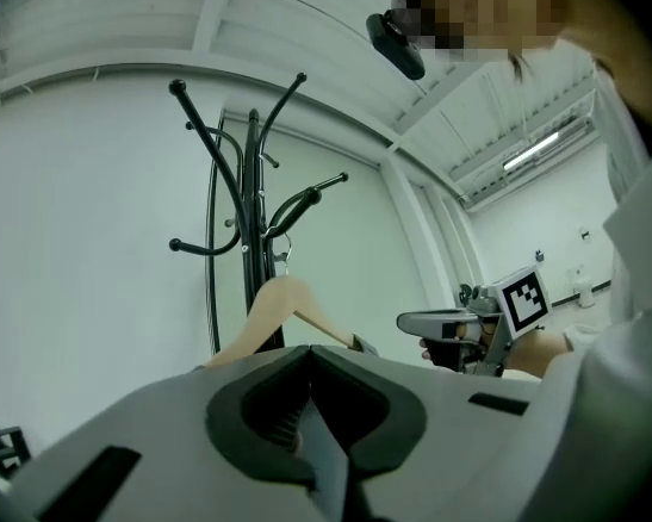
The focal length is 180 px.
Prompt: Depth estimate for the point at column 218, row 200, please. I need it in centimetres.
Response: ~72.5 cm

Prompt: Tell me how far into the scene the point at column 174, row 274 sits, measured from the camera. I need it in centimetres.
Response: ~42.5 cm

Prompt: How far does the point at column 328, row 98 lie from the point of view of this shot in centimetres?
Response: ~111.8 cm

